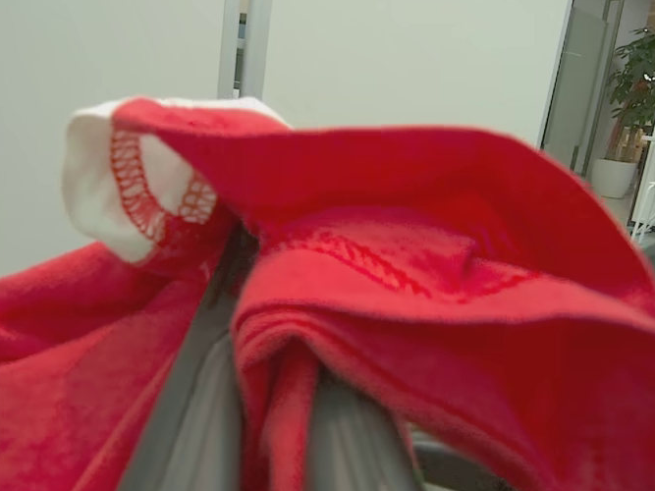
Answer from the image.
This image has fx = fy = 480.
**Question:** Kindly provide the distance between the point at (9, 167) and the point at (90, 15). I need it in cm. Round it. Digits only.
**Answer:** 24

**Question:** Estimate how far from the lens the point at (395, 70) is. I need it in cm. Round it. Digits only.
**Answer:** 105

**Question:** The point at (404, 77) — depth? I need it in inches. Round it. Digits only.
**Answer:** 42

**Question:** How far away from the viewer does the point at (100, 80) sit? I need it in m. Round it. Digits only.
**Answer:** 0.63

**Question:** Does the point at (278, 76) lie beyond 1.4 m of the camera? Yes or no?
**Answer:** No.

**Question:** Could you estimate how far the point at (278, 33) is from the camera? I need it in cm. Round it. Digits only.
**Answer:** 82

